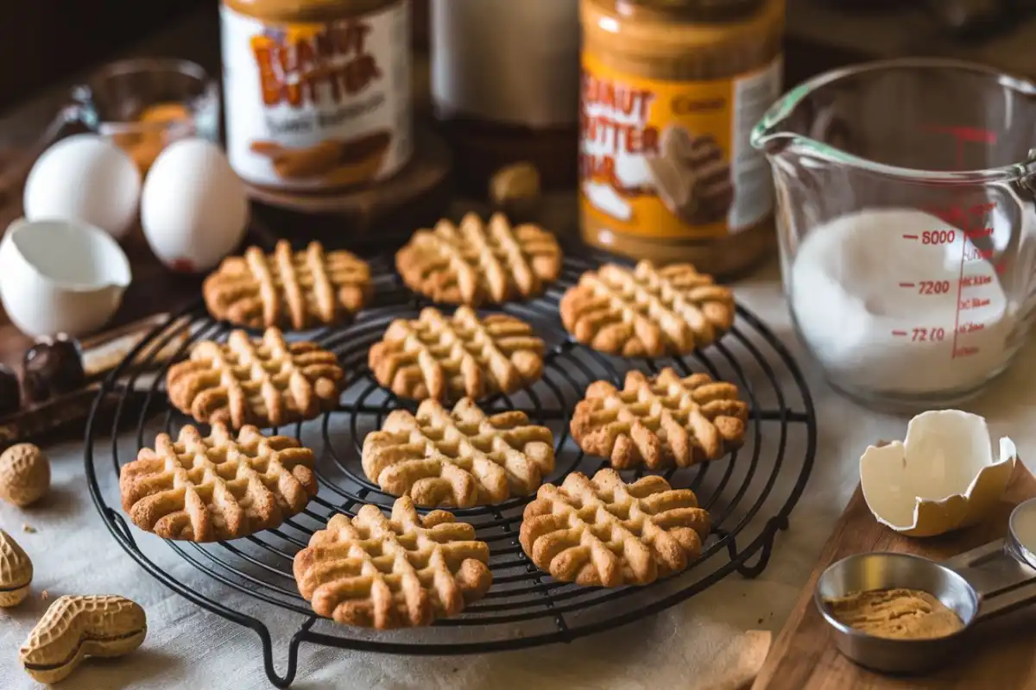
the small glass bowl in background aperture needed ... 69 millimeters
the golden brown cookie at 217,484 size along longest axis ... 63 millimeters
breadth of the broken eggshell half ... 40 millimeters
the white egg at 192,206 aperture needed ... 43 millimeters
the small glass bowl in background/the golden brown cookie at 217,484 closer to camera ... The golden brown cookie
